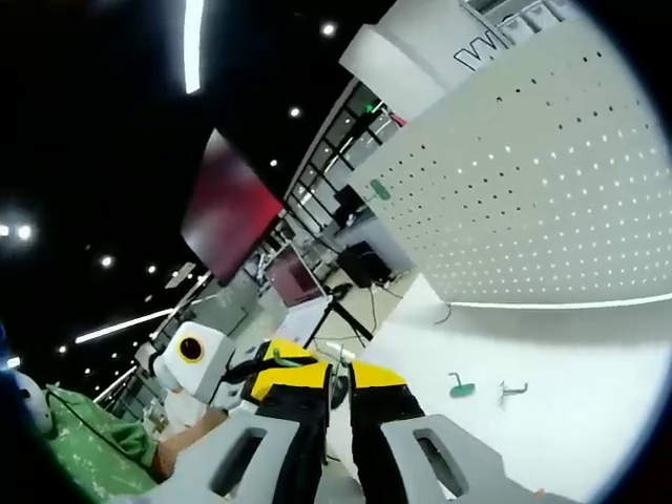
Distance between the surface at <420, 374> and the surface at <416, 208> please
I need it in m. Answer in JSON. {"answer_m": 0.318}
Determine whether the surface at <422, 341> is located at a distance greater than 0.29 m from the camera. Answer in JSON. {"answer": true}
How far does the camera sit from the surface at <416, 208> in m? Answer in JSON. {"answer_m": 0.349}
farther from camera: the surface at <420, 374> or the surface at <468, 175>? Answer in JSON. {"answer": "surface at <420, 374>"}
What's the camera depth reading for the surface at <271, 324> in m? Answer in JSON. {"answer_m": 4.802}
Between the surface at <485, 203> and the surface at <296, 391>, which is at greater depth? Answer in JSON. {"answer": "surface at <485, 203>"}
Could you work out the distance between the surface at <485, 203> and the surface at <468, 175> in m? Answer in JSON. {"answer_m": 0.044}
Measure the straight-line distance from the surface at <271, 324> to the surface at <296, 391>. I need it in m. Answer in JSON. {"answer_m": 5.187}
